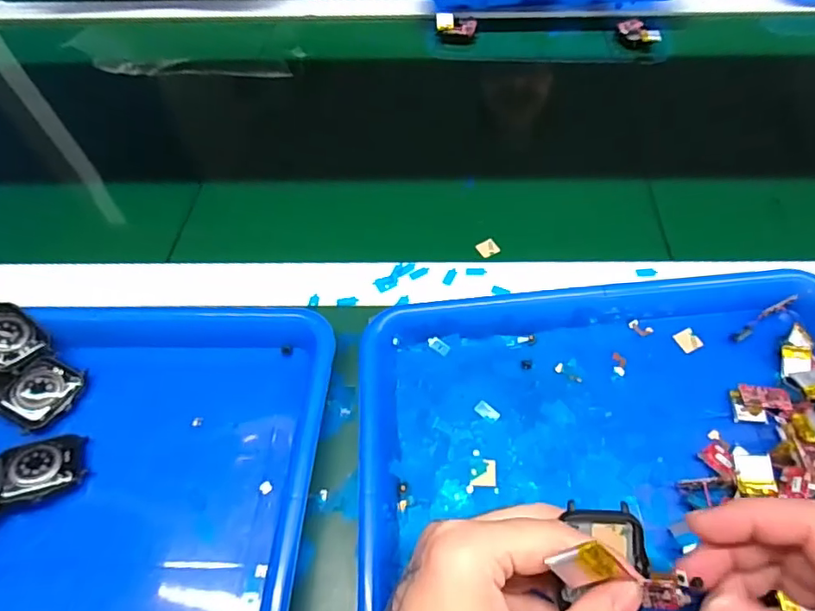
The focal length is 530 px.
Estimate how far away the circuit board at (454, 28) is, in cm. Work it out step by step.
Edges: (435, 27), (477, 27)
Real span ~ 5.1 cm
Span in pixels = 477 - 435 = 42 px
Depth = focal length * real span / span in pixels = 530 * 5.1 / 42 = 64.4 cm
